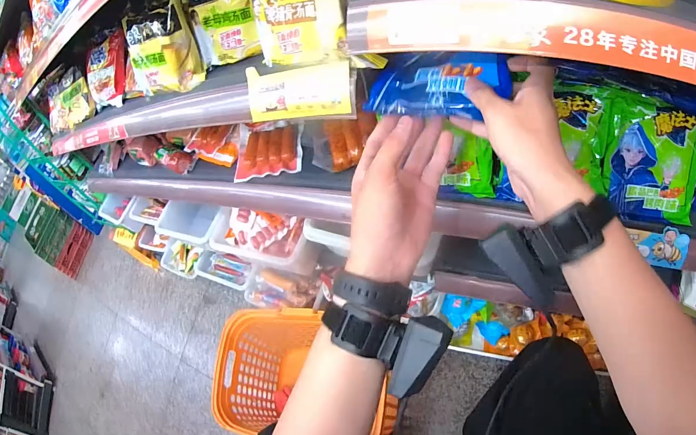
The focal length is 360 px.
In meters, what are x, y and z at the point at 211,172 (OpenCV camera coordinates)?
(-0.278, -0.091, 0.686)

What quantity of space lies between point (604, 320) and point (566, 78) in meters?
0.27

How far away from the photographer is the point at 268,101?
37.9 centimetres

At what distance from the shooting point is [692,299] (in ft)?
1.19

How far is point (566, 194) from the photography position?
0.21 m

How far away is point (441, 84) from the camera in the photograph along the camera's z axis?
1.026 ft

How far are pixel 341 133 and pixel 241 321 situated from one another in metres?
0.56

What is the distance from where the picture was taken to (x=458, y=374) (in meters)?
0.83

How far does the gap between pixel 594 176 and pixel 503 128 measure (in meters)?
0.19

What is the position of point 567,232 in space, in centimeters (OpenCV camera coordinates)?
(14.3, 0.9, 20.3)

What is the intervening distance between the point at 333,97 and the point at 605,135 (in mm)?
292

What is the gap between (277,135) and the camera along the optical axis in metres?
0.61

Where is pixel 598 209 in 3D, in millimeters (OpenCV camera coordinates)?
(164, -8, 196)

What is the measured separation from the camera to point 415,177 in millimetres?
331

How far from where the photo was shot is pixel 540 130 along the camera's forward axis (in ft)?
0.73

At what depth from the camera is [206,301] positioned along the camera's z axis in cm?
129.9

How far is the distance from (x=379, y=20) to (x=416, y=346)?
0.25m

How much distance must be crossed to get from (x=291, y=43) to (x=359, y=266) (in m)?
0.23
